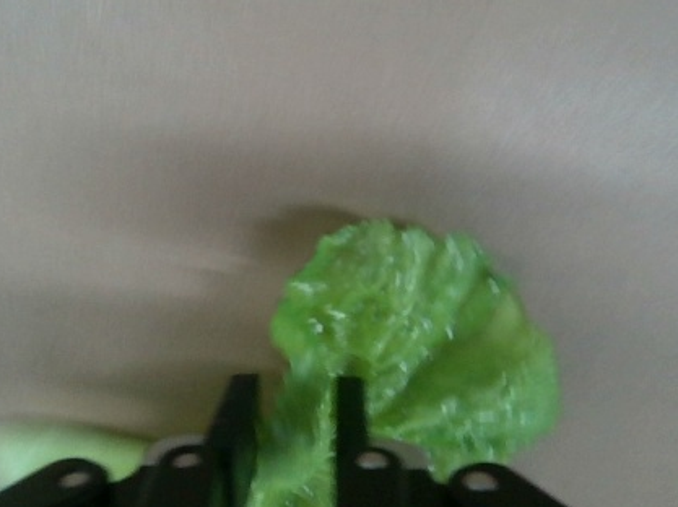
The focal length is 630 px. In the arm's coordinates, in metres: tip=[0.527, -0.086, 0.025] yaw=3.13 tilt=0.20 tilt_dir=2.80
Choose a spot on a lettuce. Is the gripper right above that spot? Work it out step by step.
Lettuce: at (420, 330)
Where the gripper would land: (294, 431)
Error right in the image ≈ 0.039 m
Error up in the image ≈ 0.020 m
Image right, in the arm's axes = (cos(yaw), sin(yaw)) = (cos(3.13), sin(3.13)) = (-1.000, 0.012)
Image up, in the arm's axes = (-sin(yaw), cos(yaw)) = (-0.012, -1.000)
Move = error right × image right + error up × image up = 0.039 × (-1.000, 0.012) + 0.020 × (-0.012, -1.000) = (-0.039, -0.020) m
New position = tip + move = (0.527, -0.086) + (-0.039, -0.020) = (0.488, -0.106) m
Length of the move = √((-0.039)² + (-0.020)²) = 0.044 m
Lined up (within 0.02 m)? 0.044 ≥ 0.02, so no
